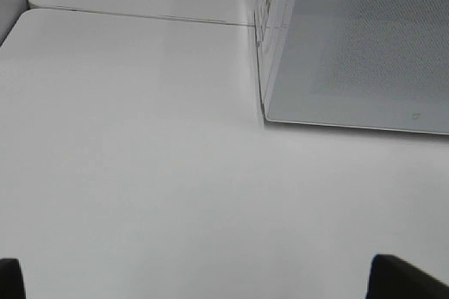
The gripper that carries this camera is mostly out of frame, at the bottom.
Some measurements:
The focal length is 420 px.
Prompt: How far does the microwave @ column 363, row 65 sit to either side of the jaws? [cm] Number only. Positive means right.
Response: 17.8

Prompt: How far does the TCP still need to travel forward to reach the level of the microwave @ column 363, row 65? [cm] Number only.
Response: 35.5

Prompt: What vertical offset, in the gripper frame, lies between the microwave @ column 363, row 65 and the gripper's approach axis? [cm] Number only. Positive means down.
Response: -2.2

